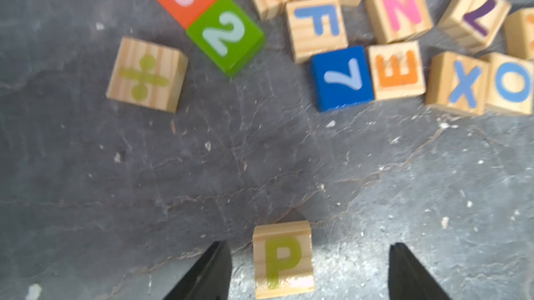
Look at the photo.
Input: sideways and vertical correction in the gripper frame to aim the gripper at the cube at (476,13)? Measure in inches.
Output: 4.0 in to the right, 2.7 in up.
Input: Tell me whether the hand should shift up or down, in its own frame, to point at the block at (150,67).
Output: Up.
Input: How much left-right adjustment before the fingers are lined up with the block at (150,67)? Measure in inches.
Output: 3.1 in to the left.
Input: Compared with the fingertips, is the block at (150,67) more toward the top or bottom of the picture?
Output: Top.
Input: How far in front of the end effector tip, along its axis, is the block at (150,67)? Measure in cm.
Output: Around 6.4 cm.
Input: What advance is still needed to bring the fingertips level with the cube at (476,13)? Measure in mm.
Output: Around 101 mm.
